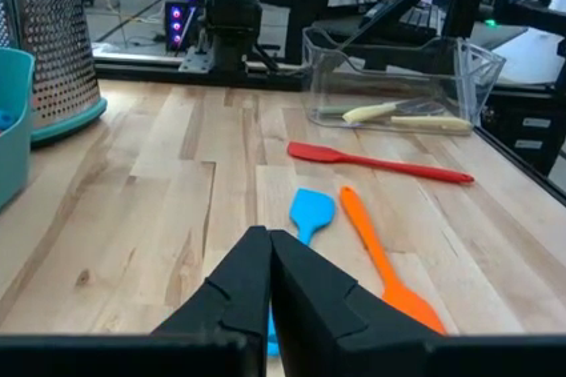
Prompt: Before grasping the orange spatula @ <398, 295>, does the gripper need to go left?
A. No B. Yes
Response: A

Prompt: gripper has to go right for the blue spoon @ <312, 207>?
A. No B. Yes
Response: B

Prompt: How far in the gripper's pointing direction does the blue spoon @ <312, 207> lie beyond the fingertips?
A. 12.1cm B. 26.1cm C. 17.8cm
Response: B

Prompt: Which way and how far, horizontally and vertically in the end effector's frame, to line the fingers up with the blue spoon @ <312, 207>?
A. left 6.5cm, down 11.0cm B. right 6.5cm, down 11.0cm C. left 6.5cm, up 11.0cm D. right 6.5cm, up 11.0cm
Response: B

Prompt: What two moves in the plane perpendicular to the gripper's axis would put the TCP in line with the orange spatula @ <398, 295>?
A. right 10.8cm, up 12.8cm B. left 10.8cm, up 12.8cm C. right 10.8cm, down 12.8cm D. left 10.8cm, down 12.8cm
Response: C

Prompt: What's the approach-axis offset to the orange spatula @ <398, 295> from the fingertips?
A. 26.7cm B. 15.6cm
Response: B

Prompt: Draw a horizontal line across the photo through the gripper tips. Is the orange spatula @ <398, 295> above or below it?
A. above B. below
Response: B

